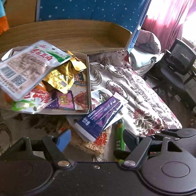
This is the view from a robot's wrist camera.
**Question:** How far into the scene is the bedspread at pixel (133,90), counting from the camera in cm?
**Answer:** 35.2 cm

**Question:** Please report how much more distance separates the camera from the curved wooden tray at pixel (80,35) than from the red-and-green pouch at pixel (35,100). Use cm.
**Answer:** 19.9 cm

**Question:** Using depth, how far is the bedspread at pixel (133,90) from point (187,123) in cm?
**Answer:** 186.4 cm

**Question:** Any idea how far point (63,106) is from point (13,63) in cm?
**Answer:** 12.9 cm

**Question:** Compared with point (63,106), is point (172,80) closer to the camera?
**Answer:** No

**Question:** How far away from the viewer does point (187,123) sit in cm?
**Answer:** 145.2 cm

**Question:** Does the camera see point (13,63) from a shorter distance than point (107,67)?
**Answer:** Yes

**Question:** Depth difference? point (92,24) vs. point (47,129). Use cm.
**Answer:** 14.6 cm

